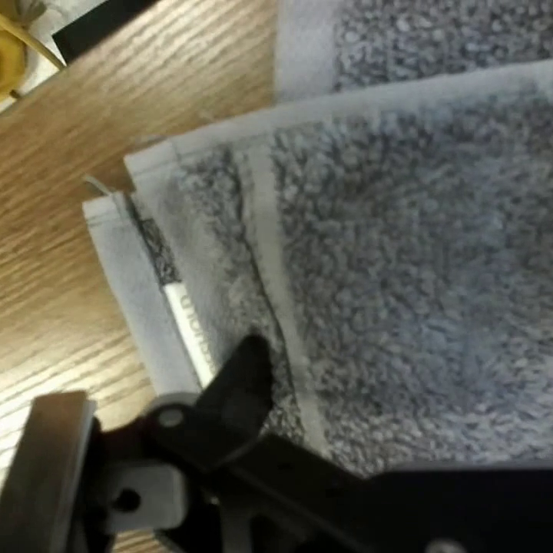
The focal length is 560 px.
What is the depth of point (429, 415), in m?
0.15
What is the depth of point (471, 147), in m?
0.13
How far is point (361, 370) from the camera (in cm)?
14.9
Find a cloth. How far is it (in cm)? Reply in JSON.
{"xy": [468, 231], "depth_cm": 13.6}
